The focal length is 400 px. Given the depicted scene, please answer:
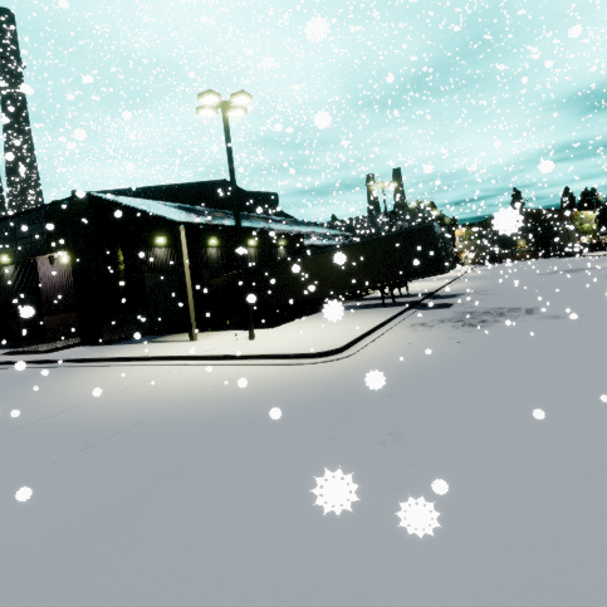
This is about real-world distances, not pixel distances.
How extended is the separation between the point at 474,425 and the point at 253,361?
8.01 meters

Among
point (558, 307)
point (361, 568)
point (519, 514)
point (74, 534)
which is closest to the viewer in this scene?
point (361, 568)

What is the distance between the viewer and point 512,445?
5828mm

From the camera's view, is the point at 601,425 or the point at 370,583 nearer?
the point at 370,583

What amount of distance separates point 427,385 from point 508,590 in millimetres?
5606

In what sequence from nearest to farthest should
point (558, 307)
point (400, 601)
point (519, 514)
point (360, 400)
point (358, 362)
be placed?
point (400, 601), point (519, 514), point (360, 400), point (358, 362), point (558, 307)

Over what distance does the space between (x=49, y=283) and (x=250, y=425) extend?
2122 cm

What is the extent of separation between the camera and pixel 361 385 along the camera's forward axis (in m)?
9.53

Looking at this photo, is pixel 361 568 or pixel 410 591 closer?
pixel 410 591

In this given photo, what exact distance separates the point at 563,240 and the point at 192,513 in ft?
239

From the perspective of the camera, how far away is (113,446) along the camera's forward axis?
25.0 feet

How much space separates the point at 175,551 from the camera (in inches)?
175

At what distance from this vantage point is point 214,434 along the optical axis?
7612 millimetres

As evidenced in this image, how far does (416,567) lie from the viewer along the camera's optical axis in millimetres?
3819

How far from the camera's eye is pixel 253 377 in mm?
11486

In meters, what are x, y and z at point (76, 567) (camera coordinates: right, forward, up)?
(-2.36, 4.39, -2.72)

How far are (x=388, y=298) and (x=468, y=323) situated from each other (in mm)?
12005

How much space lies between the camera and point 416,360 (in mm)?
11232

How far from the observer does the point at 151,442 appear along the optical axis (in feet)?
24.8

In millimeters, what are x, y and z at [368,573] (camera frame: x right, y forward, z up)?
(585, 3815, -2412)

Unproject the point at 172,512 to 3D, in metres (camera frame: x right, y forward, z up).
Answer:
(-1.63, 5.21, -2.57)

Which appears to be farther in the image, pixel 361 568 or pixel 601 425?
pixel 601 425

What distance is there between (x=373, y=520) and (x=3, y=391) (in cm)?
1426
